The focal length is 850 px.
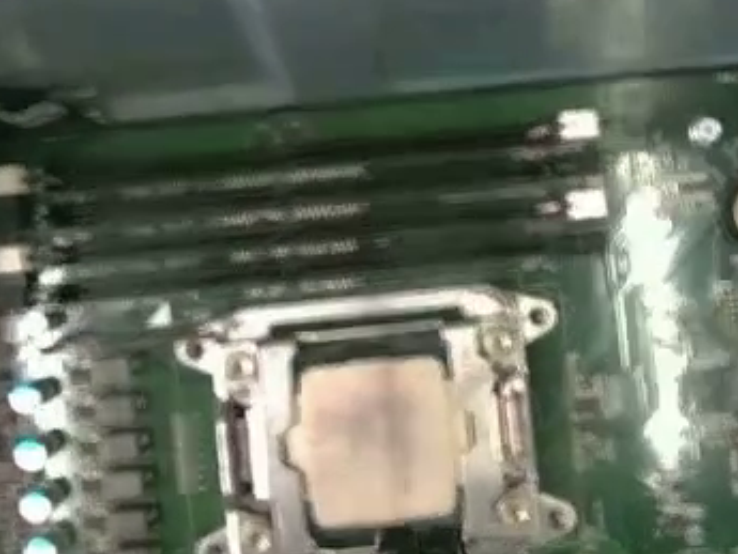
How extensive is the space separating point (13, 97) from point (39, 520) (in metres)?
0.11

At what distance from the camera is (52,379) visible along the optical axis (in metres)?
0.23

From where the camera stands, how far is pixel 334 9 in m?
0.15

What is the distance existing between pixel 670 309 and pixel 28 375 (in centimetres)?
17.7

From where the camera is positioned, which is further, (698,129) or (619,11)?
(698,129)

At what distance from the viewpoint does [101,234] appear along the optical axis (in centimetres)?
22.9

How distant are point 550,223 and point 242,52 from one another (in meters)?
0.10

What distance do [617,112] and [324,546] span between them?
0.14 m

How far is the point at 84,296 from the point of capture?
9.07 inches

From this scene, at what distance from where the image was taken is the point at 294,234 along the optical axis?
0.23 m

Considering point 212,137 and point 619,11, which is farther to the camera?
point 212,137

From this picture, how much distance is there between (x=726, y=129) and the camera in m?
0.23

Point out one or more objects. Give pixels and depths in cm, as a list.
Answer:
- cpu [371,439]: 22.7 cm
- metal bracket [247,443]: 23.1 cm

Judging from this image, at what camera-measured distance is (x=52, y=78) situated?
18.8 centimetres

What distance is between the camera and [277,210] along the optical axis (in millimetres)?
231

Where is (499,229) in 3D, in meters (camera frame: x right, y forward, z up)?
(0.035, 0.232, 0.013)

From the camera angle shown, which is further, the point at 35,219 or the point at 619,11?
the point at 35,219

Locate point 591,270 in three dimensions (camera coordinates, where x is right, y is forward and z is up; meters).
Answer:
(0.061, 0.235, 0.002)
